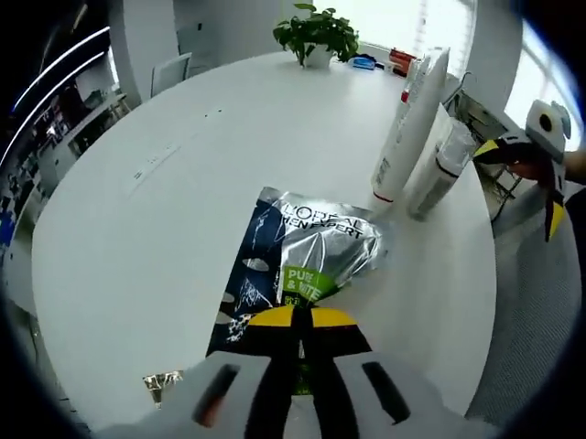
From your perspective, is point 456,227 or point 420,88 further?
point 456,227

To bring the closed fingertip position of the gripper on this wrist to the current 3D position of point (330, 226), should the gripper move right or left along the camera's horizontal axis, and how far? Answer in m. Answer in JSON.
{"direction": "right", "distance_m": 0.026}

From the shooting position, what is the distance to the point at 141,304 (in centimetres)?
14.2

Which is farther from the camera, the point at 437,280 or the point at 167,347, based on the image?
the point at 437,280

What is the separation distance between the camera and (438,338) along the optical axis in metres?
0.129

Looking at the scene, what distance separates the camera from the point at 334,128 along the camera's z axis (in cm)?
32.3

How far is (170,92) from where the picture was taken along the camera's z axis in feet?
1.809

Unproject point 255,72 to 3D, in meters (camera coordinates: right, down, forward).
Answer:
(-0.165, -0.589, 0.604)

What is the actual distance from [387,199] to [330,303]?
117mm

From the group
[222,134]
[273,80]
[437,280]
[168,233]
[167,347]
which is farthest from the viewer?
[273,80]

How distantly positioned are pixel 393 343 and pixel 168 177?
35.6cm

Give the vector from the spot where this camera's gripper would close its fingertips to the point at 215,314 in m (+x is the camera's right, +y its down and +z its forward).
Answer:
(-0.071, 0.036, 0.024)

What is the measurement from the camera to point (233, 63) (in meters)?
0.813

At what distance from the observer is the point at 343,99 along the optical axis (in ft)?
1.388

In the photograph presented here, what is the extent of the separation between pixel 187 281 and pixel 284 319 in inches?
5.08

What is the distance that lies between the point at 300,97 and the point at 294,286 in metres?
0.457

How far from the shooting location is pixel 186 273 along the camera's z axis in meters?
0.168

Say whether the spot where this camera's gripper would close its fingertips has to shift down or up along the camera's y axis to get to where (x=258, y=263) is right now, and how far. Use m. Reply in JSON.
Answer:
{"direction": "up", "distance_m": 0.021}

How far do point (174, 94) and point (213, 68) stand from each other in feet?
8.447

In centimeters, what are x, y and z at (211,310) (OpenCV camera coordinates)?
(-7.8, 8.4, 15.0)

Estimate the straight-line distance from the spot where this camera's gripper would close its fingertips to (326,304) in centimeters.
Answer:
5.2

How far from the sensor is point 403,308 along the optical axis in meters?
0.153

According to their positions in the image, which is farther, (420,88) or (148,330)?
(148,330)

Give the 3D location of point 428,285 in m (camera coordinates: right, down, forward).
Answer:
(0.142, 0.073, 0.164)

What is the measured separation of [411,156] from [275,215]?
0.122 meters

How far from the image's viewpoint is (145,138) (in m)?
0.329

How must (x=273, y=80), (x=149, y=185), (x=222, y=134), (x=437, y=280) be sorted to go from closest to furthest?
1. (x=437, y=280)
2. (x=149, y=185)
3. (x=222, y=134)
4. (x=273, y=80)
